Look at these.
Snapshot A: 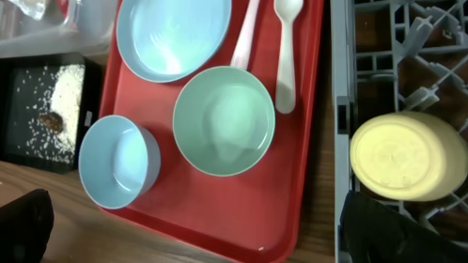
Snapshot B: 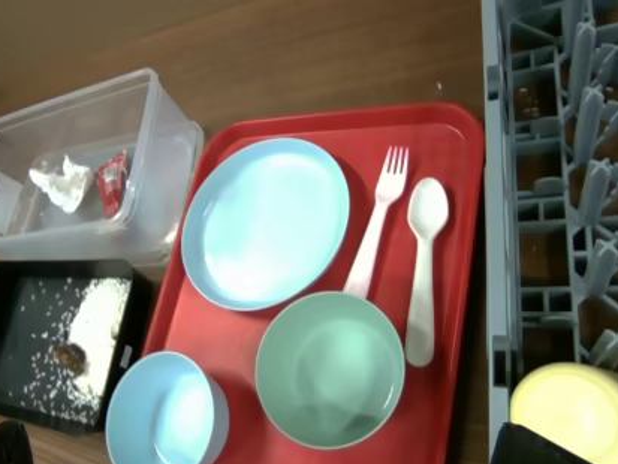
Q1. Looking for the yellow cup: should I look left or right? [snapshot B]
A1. Right

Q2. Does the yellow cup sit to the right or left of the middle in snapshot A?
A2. Right

